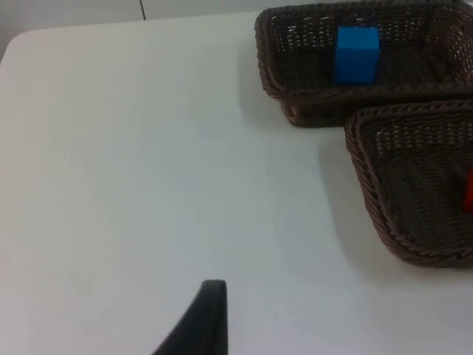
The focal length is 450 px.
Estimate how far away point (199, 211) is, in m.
0.488
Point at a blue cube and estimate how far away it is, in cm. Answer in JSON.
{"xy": [356, 54], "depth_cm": 55.3}
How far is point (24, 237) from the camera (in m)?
0.475
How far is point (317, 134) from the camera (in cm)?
55.7
